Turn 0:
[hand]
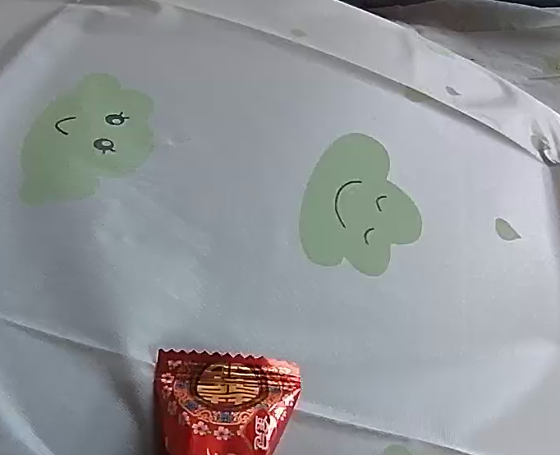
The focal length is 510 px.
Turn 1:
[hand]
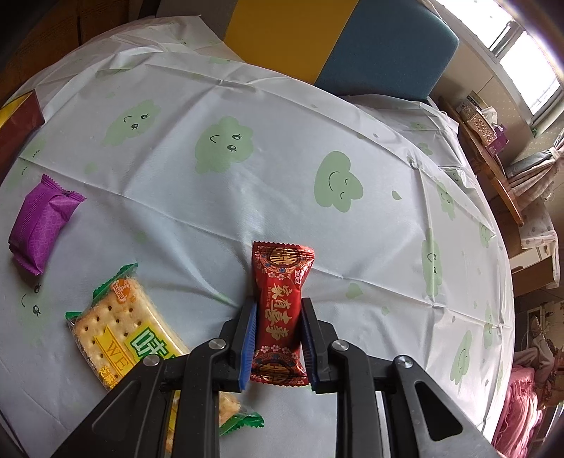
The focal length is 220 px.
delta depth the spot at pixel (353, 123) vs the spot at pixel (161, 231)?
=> Seen from the camera, the spot at pixel (353, 123) lies further off than the spot at pixel (161, 231) by about 9.7 centimetres.
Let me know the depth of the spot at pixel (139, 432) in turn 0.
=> In camera coordinates, the spot at pixel (139, 432) in turn 0 has a depth of 11.2 centimetres.
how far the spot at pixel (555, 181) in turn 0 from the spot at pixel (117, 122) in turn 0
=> The spot at pixel (555, 181) in turn 0 and the spot at pixel (117, 122) in turn 0 are 20.8 centimetres apart.
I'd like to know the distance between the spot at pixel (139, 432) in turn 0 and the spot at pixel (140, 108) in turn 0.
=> The estimated distance from the spot at pixel (140, 108) in turn 0 to the spot at pixel (139, 432) in turn 0 is 11.8 centimetres.
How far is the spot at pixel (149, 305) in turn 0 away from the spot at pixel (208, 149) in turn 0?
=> A string stretched from the spot at pixel (149, 305) in turn 0 to the spot at pixel (208, 149) in turn 0 would measure 6.6 centimetres.
